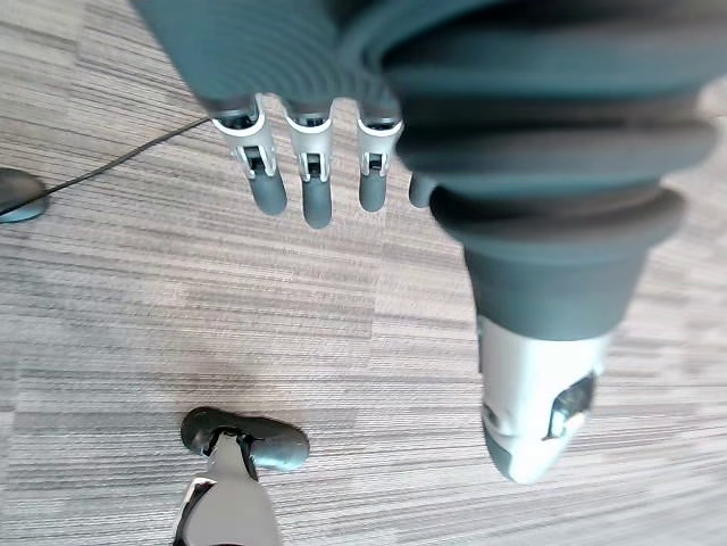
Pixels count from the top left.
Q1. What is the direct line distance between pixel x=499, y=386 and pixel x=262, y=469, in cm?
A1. 57.1cm

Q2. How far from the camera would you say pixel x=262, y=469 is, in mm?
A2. 558mm

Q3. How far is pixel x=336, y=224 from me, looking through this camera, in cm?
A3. 59.5cm

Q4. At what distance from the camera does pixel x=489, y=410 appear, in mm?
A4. 130mm

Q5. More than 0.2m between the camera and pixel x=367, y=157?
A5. nope

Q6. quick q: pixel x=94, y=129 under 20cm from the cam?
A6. nope

